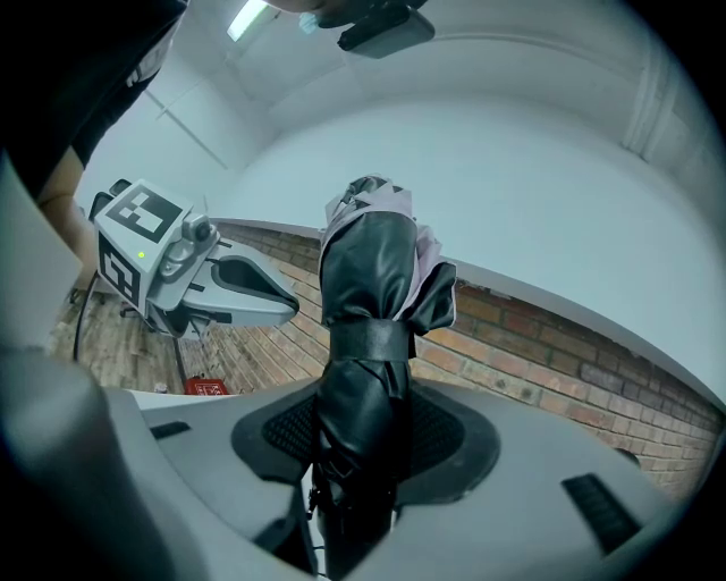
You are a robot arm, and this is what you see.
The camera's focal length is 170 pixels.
Operator: What's the camera's distance to the surface at <340, 241> in centimeters? Format: JSON
Robot: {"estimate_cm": 10.2}
Operator: Seen from the camera, which is farther off, the surface at <236, 202> or the surface at <260, 238>? Format: JSON
Robot: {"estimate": "surface at <236, 202>"}
Operator: Distance of the surface at <484, 296> from the lens in centimeters? Format: JSON
Robot: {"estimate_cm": 44.9}
Operator: How do the surface at <221, 208> and the surface at <369, 228> compare, which is closer to the camera? Format: JSON
Robot: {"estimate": "surface at <369, 228>"}
